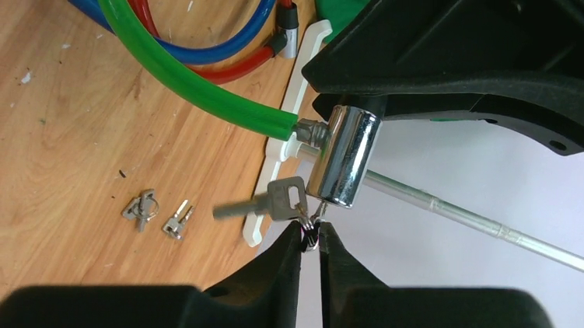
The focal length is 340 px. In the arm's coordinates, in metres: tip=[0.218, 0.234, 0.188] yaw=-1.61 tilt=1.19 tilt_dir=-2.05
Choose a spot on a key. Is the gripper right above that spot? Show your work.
Key: at (271, 202)
Spot straight below the gripper: (15, 96)
Offset right in the image ≈ 0.001 m
Offset up in the image ≈ 0.014 m (as if seen from straight overhead; perspective puts the point's pixel below the landing spot)
Image right, in the arm's axes = (cos(yaw), sin(yaw)) = (cos(-1.61), sin(-1.61)) = (-0.039, -0.999)
Image up, in the arm's axes = (-sin(yaw), cos(yaw)) = (0.999, -0.039)
Move = offset right × image right + offset up × image up = 0.001 × (-0.039, -0.999) + 0.014 × (0.999, -0.039) = (0.014, -0.002) m
New position = tip + move = (0.218, 0.234) + (0.014, -0.002) = (0.232, 0.232) m
Length of the move = √(0.014² + (-0.002)²) = 0.014 m
Lined up (within 0.02 m)? 0.014 < 0.02, so yes
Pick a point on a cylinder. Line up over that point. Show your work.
Cylinder: at (340, 165)
Spot straight below the gripper: (15, 96)
Offset right in the image ≈ 0.024 m
Offset up in the image ≈ 0.024 m (as if seen from straight overhead; perspective puts the point's pixel below the landing spot)
Image right, in the arm's axes = (cos(yaw), sin(yaw)) = (cos(-1.61), sin(-1.61)) = (-0.039, -0.999)
Image up, in the arm's axes = (-sin(yaw), cos(yaw)) = (0.999, -0.039)
Move = offset right × image right + offset up × image up = 0.024 × (-0.039, -0.999) + 0.024 × (0.999, -0.039) = (0.023, -0.025) m
New position = tip + move = (0.218, 0.234) + (0.023, -0.025) = (0.241, 0.209) m
Length of the move = √(0.023² + (-0.025)²) = 0.034 m
Lined up to begin with (within 0.02 m)? 0.034 ≥ 0.02, so no
